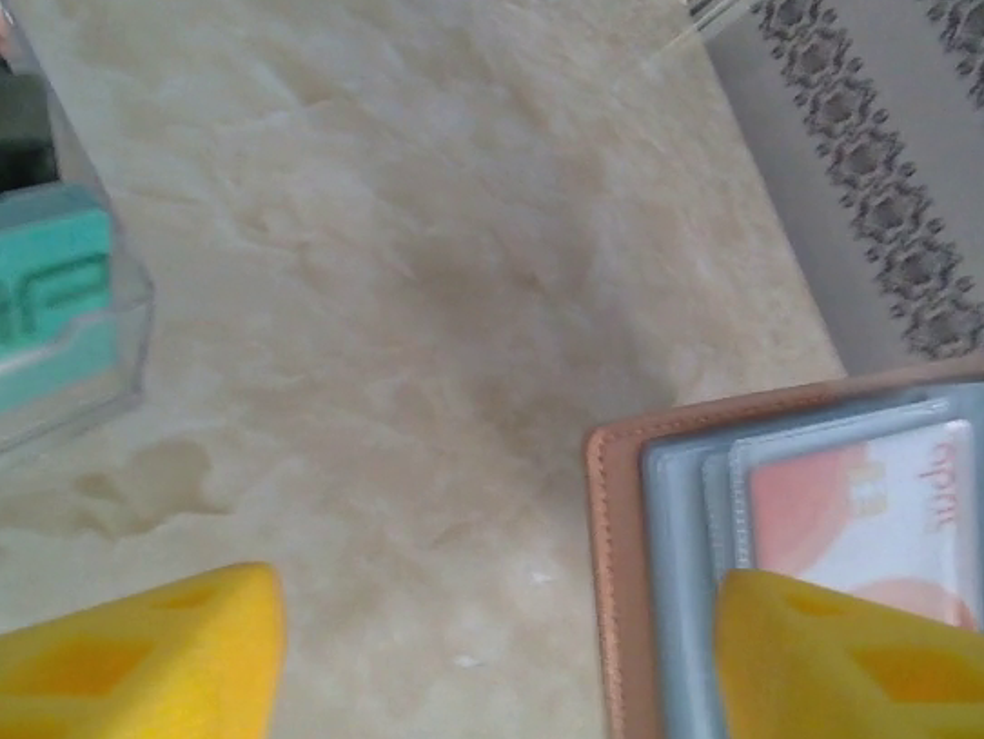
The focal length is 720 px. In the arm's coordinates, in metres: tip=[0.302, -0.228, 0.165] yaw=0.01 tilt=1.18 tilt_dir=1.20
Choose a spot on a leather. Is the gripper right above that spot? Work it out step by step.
Leather: at (616, 445)
Going straight down, the gripper lands at: (116, 698)
Error right in the picture ~ 0.039 m
Error up in the picture ~ 0.038 m
Picture right, in the arm's axes = (cos(yaw), sin(yaw)) = (cos(0.01), sin(0.01)) = (1.000, 0.010)
Picture up, in the arm's axes = (-sin(yaw), cos(yaw)) = (-0.010, 1.000)
Move = error right * picture right + error up * picture up = 0.039 * (1.000, 0.010) + 0.038 * (-0.010, 1.000) = (0.039, 0.038) m
Goal = tip + move = (0.302, -0.228) + (0.039, 0.038) = (0.341, -0.190) m
Length of the move = sqrt(0.039**2 + 0.038**2) = 0.054 m
Lined up (within 0.02 m)? 0.054 >= 0.02, so no
